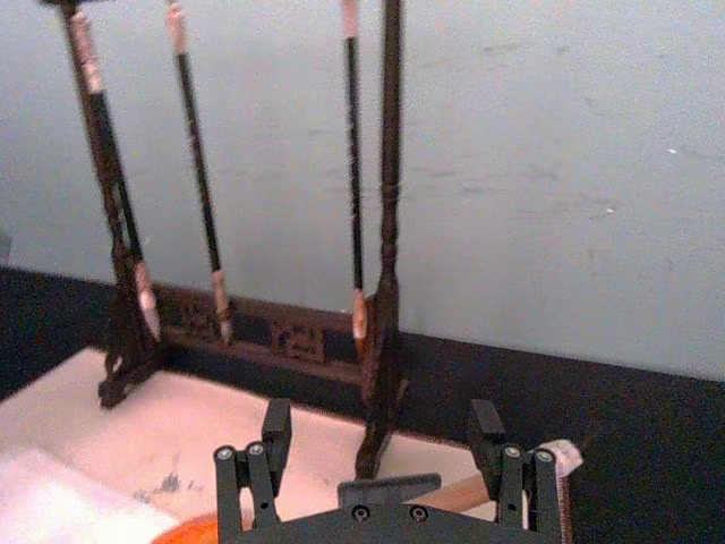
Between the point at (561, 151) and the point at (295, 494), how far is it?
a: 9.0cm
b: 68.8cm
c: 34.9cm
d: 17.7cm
c
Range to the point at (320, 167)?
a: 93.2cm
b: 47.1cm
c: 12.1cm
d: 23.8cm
b
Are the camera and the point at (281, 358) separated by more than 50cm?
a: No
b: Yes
a
